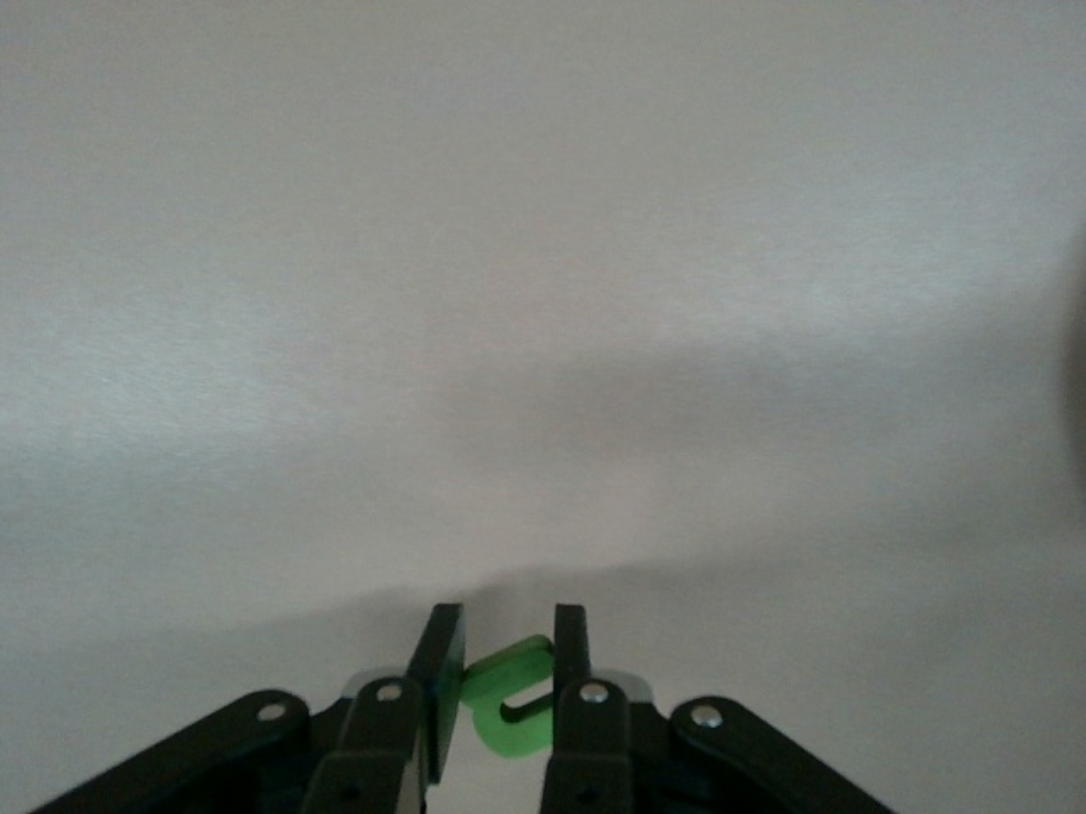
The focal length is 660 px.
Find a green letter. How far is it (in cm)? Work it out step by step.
Position in the image: (504, 691)
Endpoints: (506, 648), (506, 758)
Size in the image = 758 − 648 = 110 px
Actual size ≈ 2.5 cm
Depth = focal length × actual size ÷ size in the image = 660 × 2.5 ÷ 110 = 15.0 cm
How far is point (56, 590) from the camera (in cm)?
18.4
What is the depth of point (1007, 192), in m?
0.200
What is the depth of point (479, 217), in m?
0.190
